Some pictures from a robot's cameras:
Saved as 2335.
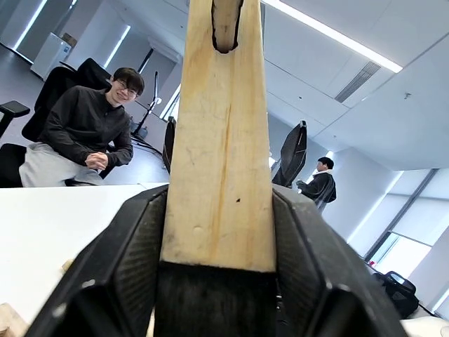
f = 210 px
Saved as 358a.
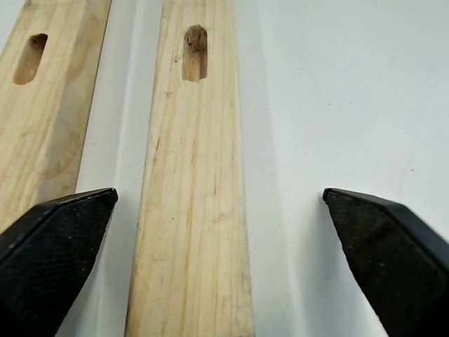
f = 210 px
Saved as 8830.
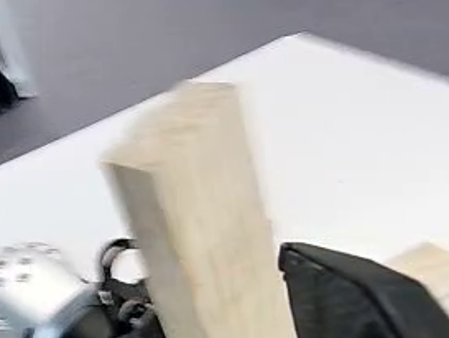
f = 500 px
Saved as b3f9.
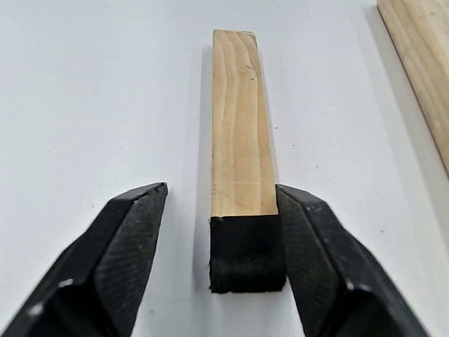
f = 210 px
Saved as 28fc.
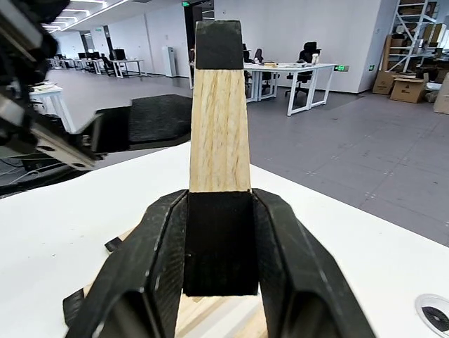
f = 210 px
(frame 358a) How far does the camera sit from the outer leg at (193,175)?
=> From where the picture was taken, the outer leg at (193,175) is about 77 millimetres away.
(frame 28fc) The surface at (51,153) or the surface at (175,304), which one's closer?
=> Comparing how far the surface at (175,304) and the surface at (51,153) are from the camera, the nearer is the surface at (175,304).
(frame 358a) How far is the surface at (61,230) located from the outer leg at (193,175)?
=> Measured point to point, the surface at (61,230) and the outer leg at (193,175) are 44 millimetres apart.
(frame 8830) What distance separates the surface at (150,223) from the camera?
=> Seen from the camera, the surface at (150,223) lies at a depth of 115 millimetres.
